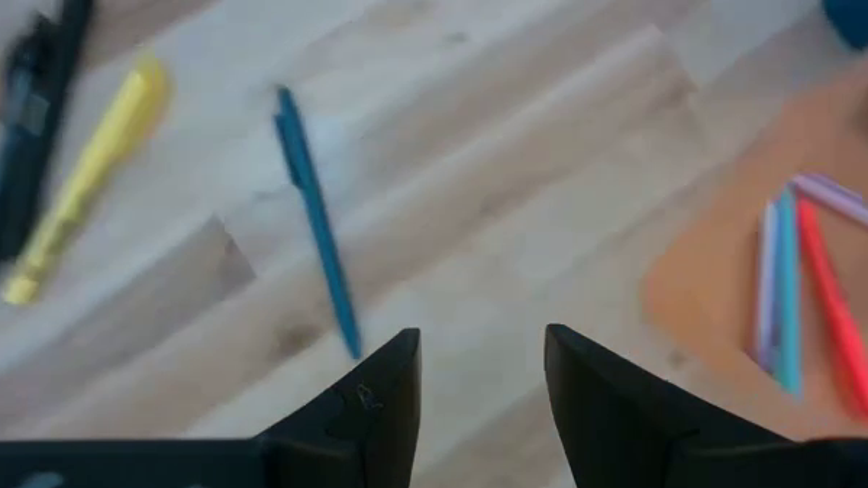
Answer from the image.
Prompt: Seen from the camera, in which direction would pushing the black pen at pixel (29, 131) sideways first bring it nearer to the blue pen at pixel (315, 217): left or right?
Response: Right.

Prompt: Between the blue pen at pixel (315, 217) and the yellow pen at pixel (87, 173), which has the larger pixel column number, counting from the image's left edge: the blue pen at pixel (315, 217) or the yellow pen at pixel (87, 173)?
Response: The blue pen.

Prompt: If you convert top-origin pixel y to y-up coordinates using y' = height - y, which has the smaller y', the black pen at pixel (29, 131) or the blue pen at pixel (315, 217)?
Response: The blue pen.

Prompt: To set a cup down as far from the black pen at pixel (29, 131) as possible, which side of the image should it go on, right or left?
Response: Right.

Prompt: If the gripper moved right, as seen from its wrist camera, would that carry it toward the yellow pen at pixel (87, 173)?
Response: No.

